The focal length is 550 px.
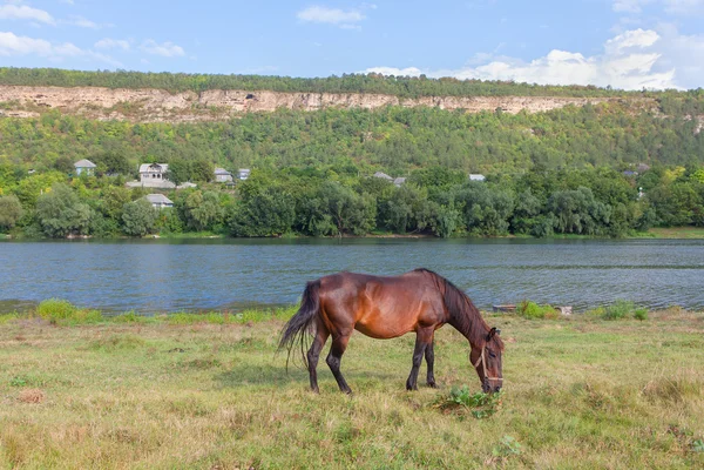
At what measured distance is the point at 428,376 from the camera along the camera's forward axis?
28.0 ft

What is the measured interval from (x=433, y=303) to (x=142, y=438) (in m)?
4.41

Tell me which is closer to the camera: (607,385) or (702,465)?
(702,465)

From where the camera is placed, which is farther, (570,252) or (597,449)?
(570,252)

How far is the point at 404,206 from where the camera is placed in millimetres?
78375

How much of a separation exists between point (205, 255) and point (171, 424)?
157ft

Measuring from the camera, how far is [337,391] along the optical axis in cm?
809

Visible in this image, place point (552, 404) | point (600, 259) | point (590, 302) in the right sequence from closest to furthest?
1. point (552, 404)
2. point (590, 302)
3. point (600, 259)

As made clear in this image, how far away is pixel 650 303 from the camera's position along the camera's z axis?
27312mm

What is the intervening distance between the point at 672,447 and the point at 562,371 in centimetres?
430

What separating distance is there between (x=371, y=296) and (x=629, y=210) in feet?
267

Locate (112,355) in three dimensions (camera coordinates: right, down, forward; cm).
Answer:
(-540, 271, 1239)

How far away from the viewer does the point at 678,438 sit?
593 centimetres

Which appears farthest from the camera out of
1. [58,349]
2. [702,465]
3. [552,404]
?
[58,349]

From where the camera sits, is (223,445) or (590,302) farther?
(590,302)

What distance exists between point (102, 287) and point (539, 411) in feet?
102

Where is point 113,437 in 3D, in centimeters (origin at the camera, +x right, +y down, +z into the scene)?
(-245, 208, 566)

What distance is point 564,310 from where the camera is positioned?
23.3 m

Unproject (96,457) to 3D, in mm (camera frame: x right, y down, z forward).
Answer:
(-2403, 2094, 5184)

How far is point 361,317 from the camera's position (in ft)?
26.4

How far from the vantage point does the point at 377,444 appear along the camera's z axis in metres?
5.61

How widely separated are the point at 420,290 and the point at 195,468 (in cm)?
427

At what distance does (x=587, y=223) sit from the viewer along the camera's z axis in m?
77.6
